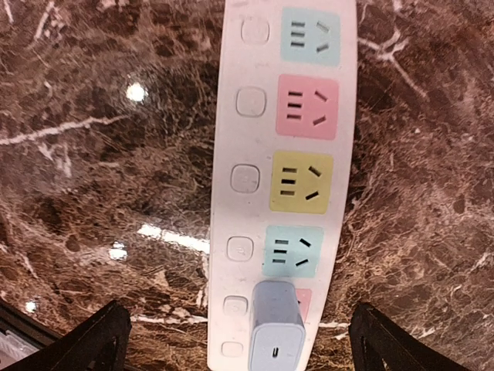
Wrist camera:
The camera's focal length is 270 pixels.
In what sideways direction, relative to this photo, does the white power strip have to be moved to line up with the gripper? Answer in JSON.
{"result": "left"}
Would the gripper's straight-line trajectory pass within 2 centimetres of the plug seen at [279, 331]? Answer in JSON.
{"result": false}
Avoiding the white power strip: gripper up or down in frame? Answer in JSON.
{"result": "down"}
